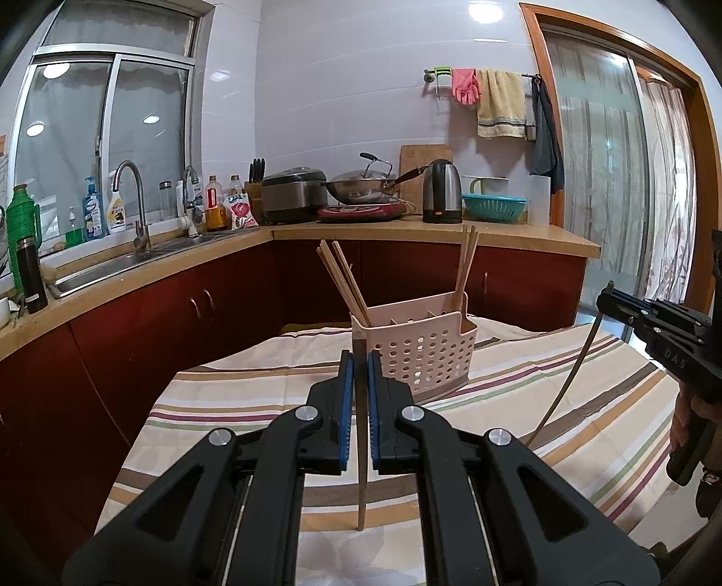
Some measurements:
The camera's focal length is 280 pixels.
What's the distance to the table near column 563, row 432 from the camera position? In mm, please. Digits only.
281
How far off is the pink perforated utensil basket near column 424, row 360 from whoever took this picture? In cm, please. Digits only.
36
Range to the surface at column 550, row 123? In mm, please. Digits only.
863
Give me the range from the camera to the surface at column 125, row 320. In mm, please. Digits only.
484
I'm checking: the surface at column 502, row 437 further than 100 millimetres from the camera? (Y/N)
N
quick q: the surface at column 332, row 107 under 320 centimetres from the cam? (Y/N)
Y
